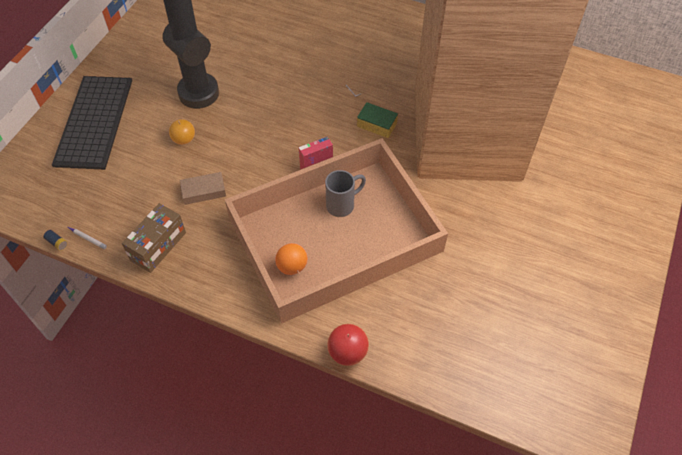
Prompt: I'd like to know the distance between the spot at pixel (379, 147) and the battery at (55, 239).
Response: 0.77 m

Prompt: From the camera, how far is the battery at (55, 239)?
Response: 1.56 m

Prompt: What depth does the camera see the spot at pixel (155, 231) at?
Response: 1.52 m

